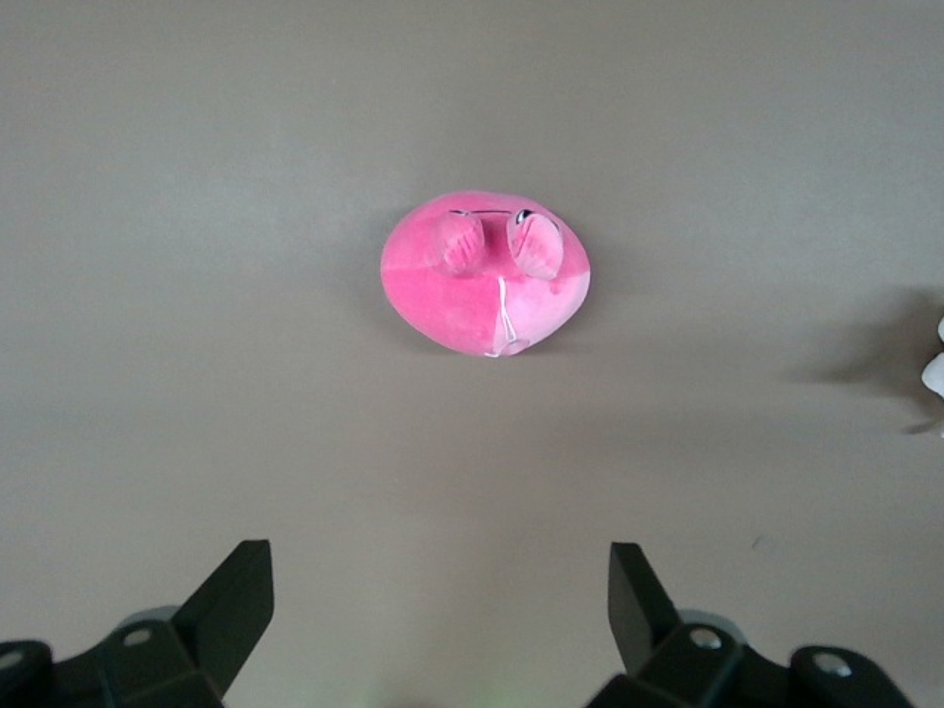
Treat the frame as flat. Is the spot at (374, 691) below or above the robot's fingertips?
below
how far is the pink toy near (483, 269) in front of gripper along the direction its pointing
30.1 centimeters
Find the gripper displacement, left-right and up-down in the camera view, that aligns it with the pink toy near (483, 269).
1.5 centimeters right, then 10.9 centimeters up
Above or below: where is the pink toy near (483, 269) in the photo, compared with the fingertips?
above
